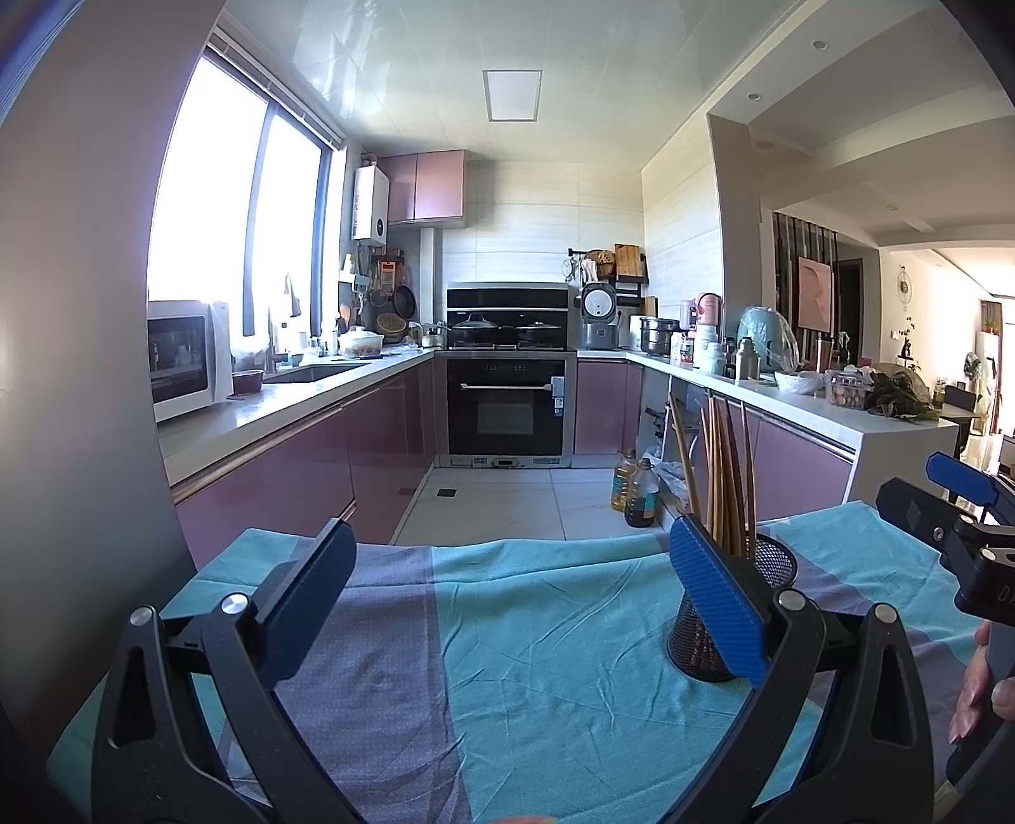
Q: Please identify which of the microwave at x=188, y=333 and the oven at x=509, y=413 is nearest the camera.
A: The microwave.
